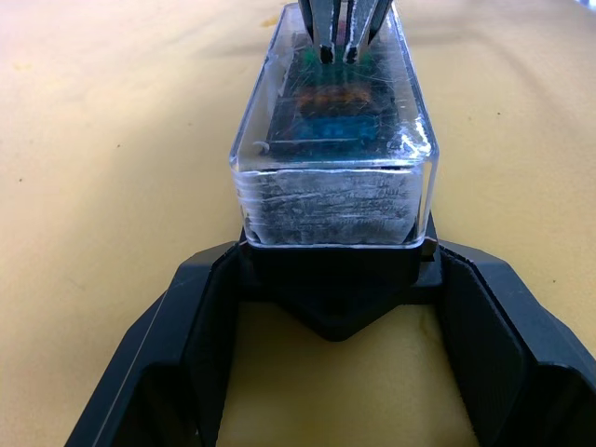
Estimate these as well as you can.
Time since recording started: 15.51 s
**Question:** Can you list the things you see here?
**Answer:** I see a clear plastic box with coloured contents, black gripper parts, dark metal-looking tips, and a yellowish-tan surface.

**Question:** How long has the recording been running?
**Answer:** The recording has been running for 15.51 s.

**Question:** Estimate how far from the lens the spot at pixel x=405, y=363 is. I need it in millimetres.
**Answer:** 81mm

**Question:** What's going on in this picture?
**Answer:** A clear plastic box with green, orange and blue contents sits at the black gripper above a yellowish-tan surface, with a pair of dark tips over the box.

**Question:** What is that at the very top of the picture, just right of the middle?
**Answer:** It's a pair of dark, narrow tips with worn grey ends, pointing downward.

